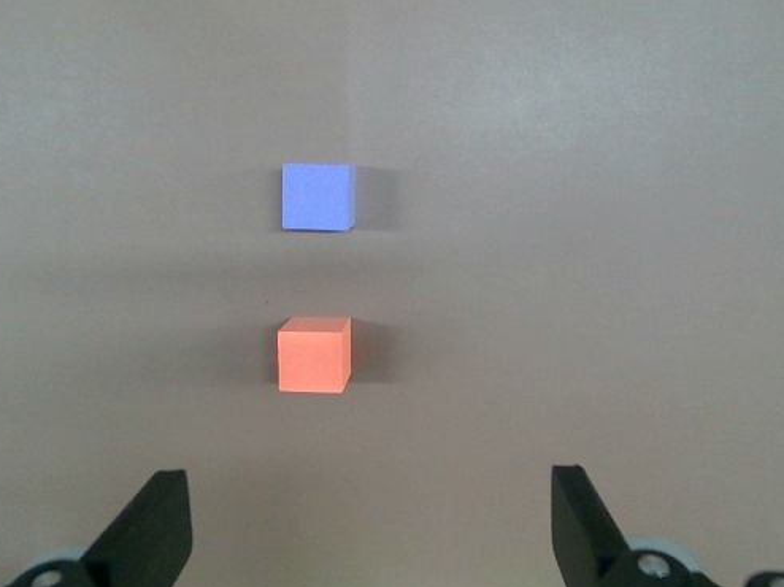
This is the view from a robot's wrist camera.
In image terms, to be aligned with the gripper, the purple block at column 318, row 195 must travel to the right.
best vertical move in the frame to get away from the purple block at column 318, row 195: down
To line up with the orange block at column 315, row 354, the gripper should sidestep left.
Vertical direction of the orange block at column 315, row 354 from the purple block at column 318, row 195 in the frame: down
